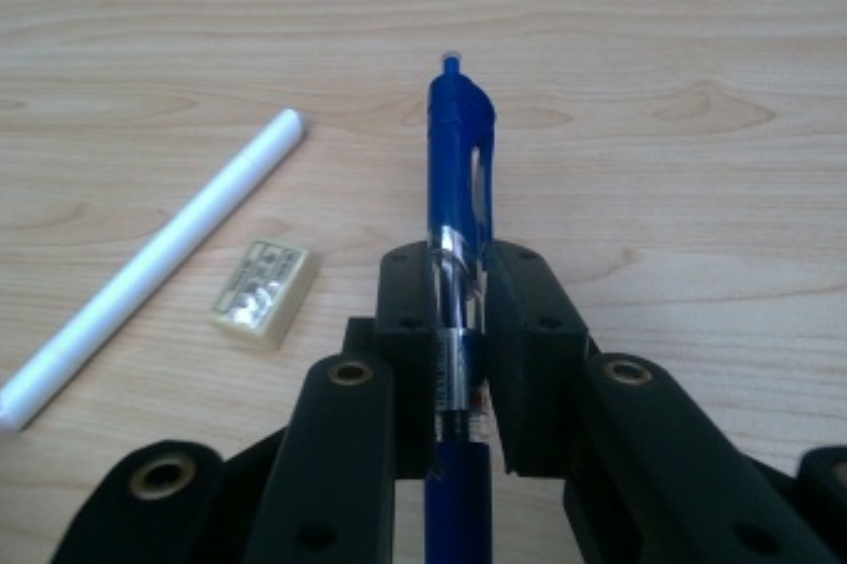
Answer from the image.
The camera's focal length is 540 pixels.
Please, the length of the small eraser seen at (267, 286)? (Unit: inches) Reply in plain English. It's 1.3 inches long.
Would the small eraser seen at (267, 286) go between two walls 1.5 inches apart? Yep
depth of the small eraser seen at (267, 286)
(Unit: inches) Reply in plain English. The depth is 6.6 inches.
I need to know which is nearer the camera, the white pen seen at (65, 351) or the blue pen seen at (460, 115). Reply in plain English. It looks like the blue pen is nearer.
